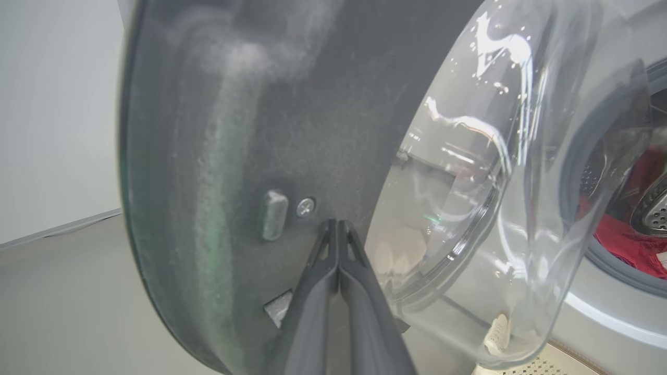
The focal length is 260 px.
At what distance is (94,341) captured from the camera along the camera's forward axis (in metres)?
0.456

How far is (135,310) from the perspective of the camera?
1.703 feet

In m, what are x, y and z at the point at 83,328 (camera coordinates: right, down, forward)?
(-0.495, 0.256, 0.475)

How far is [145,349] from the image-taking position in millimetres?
460

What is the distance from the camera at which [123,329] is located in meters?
0.482

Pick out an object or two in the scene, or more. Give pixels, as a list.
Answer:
- door [235, 129]
- screw [306, 207]

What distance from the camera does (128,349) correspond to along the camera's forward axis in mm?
455

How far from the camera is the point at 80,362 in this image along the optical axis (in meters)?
0.425

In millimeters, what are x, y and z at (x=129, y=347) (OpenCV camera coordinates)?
(-384, 278, 458)

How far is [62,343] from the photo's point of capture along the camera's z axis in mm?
447

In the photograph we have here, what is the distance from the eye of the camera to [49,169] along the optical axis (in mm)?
635
